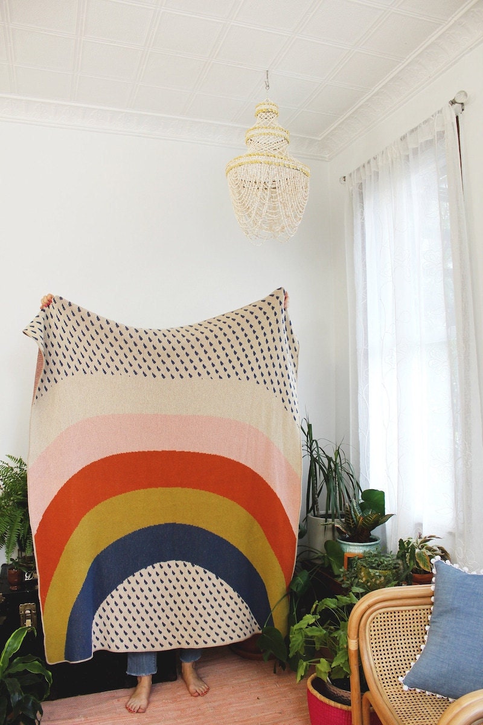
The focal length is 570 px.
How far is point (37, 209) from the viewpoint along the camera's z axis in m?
2.90

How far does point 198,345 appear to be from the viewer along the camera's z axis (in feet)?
7.82

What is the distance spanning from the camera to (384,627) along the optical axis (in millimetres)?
1754

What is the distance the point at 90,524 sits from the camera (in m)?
2.21

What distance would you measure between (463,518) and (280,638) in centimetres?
86

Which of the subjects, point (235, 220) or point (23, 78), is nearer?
point (23, 78)

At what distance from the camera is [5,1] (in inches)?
82.9

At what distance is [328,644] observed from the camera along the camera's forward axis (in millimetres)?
2037

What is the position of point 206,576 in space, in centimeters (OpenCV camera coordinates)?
(-14, 87, 232)

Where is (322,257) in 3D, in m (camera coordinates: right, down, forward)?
(0.49, -0.63, 3.41)

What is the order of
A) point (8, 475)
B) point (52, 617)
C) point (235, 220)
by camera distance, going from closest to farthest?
1. point (52, 617)
2. point (8, 475)
3. point (235, 220)

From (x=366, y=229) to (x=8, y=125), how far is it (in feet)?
6.22

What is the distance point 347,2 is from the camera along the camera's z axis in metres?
2.13

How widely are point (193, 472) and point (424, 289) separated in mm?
1264

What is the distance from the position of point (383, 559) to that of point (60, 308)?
1.59 m

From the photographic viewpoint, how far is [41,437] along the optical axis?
2.18 m

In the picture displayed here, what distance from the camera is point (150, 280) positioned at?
10.0 feet

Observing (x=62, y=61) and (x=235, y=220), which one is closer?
(x=62, y=61)

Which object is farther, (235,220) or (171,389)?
(235,220)

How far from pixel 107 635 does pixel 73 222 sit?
1965 millimetres

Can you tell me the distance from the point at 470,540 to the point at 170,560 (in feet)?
3.83

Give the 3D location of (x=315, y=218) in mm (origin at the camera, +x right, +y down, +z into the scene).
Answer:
(444, -865, 3422)

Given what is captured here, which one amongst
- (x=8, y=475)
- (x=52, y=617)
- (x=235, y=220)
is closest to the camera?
(x=52, y=617)
